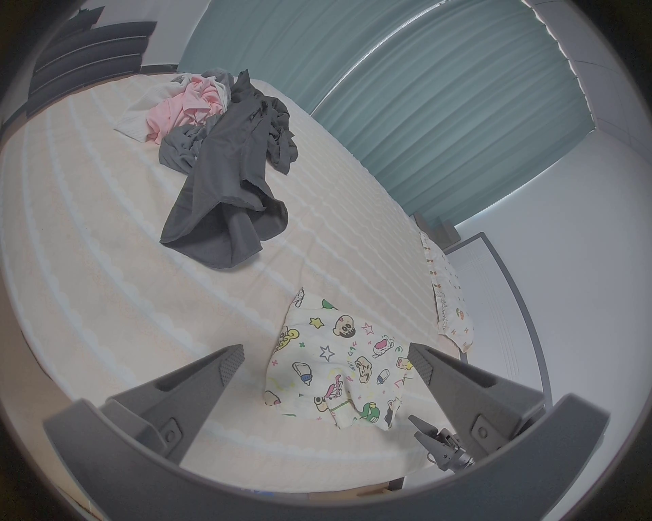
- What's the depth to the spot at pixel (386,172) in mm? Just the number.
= 1402
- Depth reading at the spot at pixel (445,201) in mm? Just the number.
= 1435
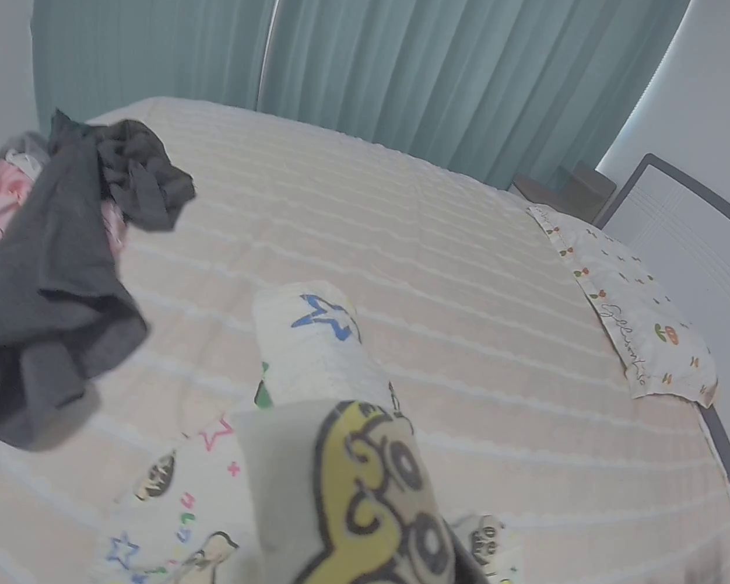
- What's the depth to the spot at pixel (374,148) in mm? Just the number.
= 1038
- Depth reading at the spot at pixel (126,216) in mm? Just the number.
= 392
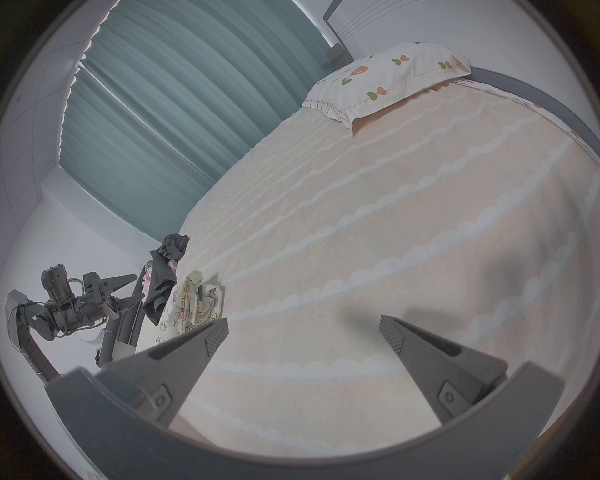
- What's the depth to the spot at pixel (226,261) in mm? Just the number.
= 346
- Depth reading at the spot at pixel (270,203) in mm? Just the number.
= 357
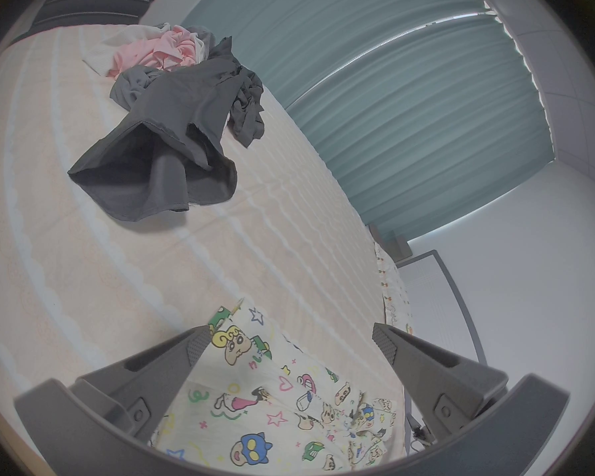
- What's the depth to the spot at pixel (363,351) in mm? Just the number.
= 425
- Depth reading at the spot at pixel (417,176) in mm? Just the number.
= 1292
